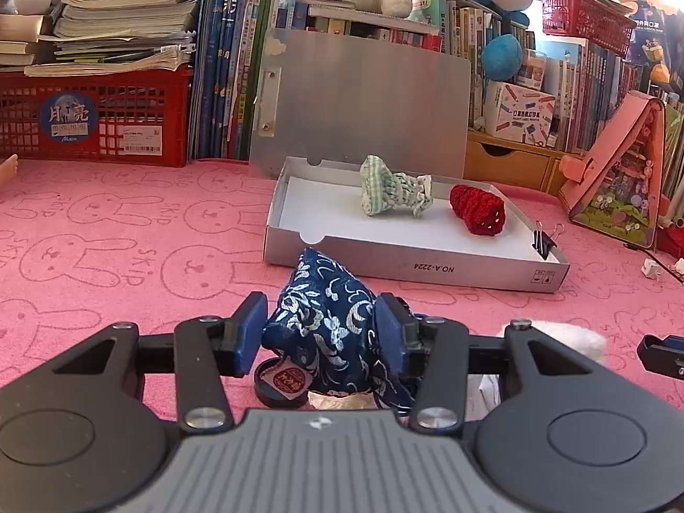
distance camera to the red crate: 49.1 cm.
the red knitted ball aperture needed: 5.6 cm.
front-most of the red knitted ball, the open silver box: The open silver box.
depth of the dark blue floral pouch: 13.6 cm.
